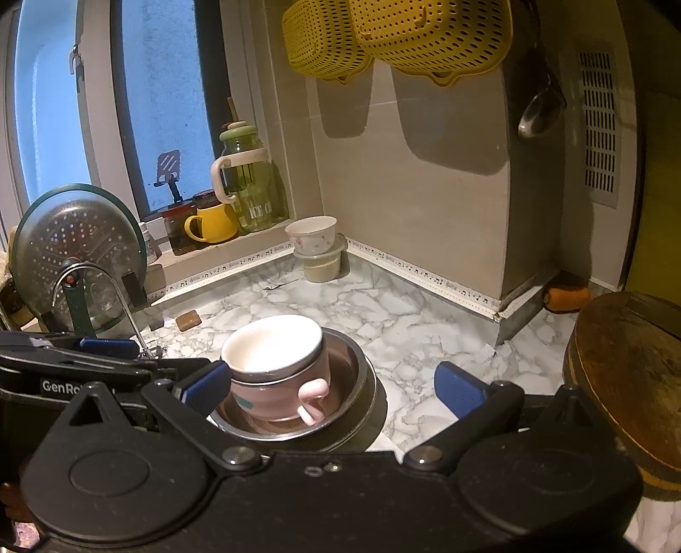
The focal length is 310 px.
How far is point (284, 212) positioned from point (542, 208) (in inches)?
21.77

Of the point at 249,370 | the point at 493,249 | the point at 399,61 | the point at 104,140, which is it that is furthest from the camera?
the point at 104,140

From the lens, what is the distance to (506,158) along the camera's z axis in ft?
1.03

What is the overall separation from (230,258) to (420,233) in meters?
0.40

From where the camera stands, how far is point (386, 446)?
1.038 ft

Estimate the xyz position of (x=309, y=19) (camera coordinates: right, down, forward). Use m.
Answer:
(-0.039, -0.426, 0.367)

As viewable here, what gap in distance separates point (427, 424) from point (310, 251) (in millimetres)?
418

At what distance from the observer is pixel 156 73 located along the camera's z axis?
504mm

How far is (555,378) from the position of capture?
1.131 feet

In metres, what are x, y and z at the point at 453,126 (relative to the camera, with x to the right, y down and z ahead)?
(0.157, -0.213, 0.359)

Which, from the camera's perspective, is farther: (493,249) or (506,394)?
(493,249)

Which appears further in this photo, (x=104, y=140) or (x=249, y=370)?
(x=104, y=140)

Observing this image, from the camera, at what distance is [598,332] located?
0.32 metres

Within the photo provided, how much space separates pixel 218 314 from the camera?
623 mm

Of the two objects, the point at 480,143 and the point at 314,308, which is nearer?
the point at 480,143

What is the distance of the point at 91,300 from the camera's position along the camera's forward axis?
504mm

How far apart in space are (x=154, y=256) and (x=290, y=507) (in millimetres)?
705

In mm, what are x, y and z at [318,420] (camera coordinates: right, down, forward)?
(-15, 124, 280)

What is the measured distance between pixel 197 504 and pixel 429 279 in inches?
20.10

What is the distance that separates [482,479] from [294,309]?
566 mm

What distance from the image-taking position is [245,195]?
25.45 inches

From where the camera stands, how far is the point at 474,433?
6.3 cm

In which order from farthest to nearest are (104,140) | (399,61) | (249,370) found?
1. (104,140)
2. (399,61)
3. (249,370)
